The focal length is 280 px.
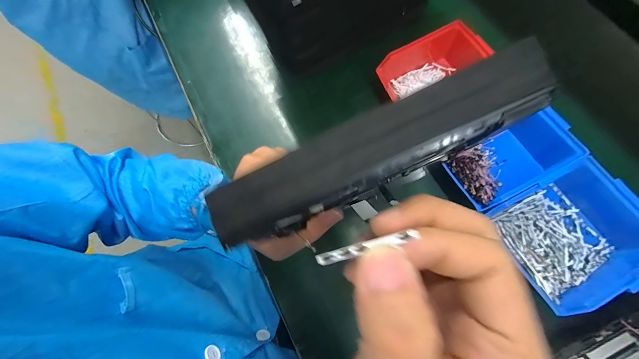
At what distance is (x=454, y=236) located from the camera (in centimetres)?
10.1

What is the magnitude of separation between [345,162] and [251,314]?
0.382 metres

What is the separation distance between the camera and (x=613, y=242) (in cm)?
33.7

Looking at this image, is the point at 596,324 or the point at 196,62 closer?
the point at 596,324

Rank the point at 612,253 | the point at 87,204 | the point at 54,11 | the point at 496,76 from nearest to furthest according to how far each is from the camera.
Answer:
the point at 496,76
the point at 87,204
the point at 612,253
the point at 54,11

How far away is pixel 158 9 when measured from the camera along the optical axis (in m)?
0.544

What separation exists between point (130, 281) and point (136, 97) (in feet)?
2.710

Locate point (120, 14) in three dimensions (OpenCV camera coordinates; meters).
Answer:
(-0.457, -0.380, 0.652)

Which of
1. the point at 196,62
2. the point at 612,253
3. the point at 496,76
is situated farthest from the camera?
the point at 196,62

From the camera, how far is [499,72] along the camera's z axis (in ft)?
0.358

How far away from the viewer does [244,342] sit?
0.351 m

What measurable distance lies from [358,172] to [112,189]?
32.0 cm

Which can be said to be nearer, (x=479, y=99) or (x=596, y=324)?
(x=479, y=99)

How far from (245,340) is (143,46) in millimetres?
743

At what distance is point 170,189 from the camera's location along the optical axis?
11.26 inches

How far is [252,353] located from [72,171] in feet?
0.937

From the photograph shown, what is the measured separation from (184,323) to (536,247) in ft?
1.335

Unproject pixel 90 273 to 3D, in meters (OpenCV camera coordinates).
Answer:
(-0.198, 0.081, 0.245)

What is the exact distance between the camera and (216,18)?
528mm

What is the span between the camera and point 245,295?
43.9cm

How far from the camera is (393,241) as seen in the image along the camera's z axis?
0.327 ft

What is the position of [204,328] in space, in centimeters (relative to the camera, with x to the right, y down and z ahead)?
(-12.9, 16.8, 31.9)
